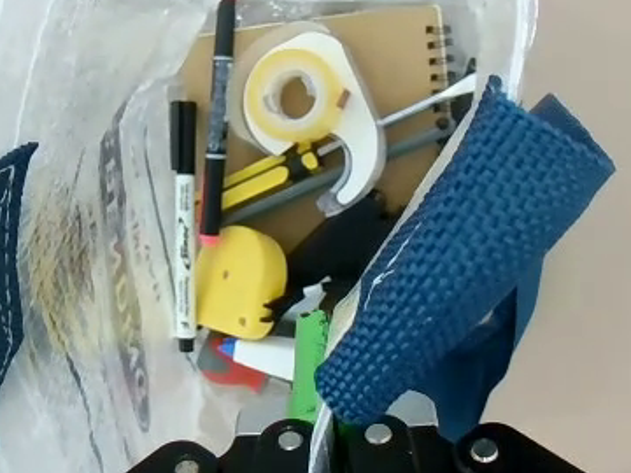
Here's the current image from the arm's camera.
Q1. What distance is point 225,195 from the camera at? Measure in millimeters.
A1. Depth: 292 mm.

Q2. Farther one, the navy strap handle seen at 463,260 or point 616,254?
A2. Point 616,254, it's more distant.

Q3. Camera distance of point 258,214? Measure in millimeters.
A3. Approximately 296 mm.

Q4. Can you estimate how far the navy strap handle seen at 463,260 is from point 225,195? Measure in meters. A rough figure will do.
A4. Best guess: 0.20 m.

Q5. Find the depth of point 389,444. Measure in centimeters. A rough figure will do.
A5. That's 11 cm.

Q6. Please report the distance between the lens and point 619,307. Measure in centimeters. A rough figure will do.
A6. That's 35 cm.

